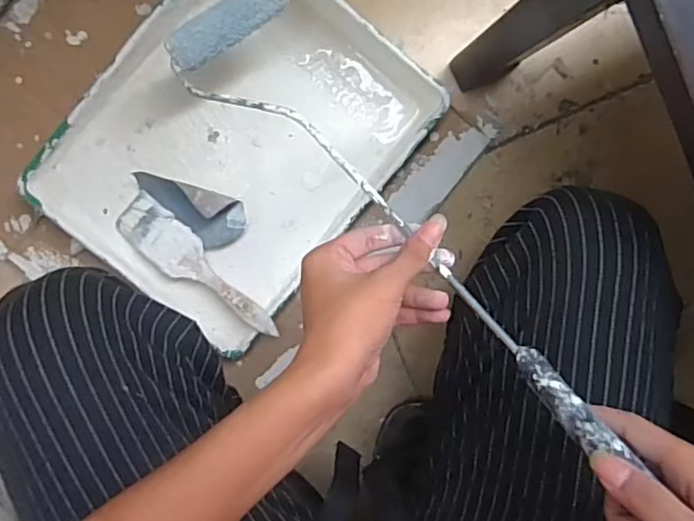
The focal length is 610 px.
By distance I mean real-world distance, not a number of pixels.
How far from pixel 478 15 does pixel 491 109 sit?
106mm

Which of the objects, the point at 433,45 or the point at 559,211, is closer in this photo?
the point at 559,211

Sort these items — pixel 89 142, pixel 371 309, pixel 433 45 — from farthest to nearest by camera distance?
pixel 433 45 → pixel 89 142 → pixel 371 309

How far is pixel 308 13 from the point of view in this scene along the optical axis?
2.178 ft

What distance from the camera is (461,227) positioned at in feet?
2.30

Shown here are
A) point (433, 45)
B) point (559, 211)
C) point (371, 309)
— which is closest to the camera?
point (371, 309)

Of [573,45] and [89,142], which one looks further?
[573,45]

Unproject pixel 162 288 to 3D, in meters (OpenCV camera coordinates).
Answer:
(-0.191, 0.029, 0.632)

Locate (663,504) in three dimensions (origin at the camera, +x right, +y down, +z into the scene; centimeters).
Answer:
(14.7, 11.3, 28.3)

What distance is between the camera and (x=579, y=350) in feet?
1.31

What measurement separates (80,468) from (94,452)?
1.3 centimetres

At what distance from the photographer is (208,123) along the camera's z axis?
2.092 ft

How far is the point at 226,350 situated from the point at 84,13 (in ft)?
1.27

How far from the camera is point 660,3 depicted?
1.007 feet

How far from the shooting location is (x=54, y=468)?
1.209 ft

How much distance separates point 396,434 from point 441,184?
0.29 metres

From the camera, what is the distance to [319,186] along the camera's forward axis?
2.134 feet

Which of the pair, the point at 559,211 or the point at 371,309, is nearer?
the point at 371,309

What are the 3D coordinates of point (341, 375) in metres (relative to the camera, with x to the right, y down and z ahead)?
(-0.003, 0.066, 0.352)

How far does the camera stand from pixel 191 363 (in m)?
0.43

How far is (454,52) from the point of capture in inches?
27.01

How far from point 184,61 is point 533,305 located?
1.179ft

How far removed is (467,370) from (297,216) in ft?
0.91
